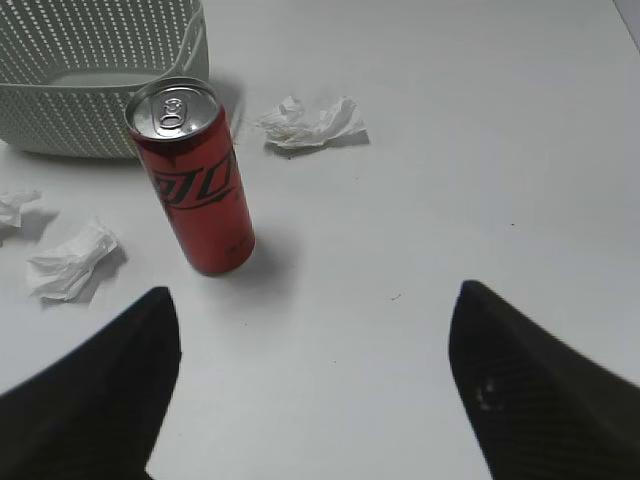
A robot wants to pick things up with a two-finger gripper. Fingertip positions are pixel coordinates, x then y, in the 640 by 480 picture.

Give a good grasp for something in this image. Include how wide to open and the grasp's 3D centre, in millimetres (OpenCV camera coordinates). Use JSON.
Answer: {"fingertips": [[123, 162], [245, 126]], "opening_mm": 78, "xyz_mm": [-86, -49, 309]}

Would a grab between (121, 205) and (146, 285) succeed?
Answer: No

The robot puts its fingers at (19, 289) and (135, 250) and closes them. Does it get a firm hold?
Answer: Yes

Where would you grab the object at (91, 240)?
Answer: [[19, 284], [131, 237]]

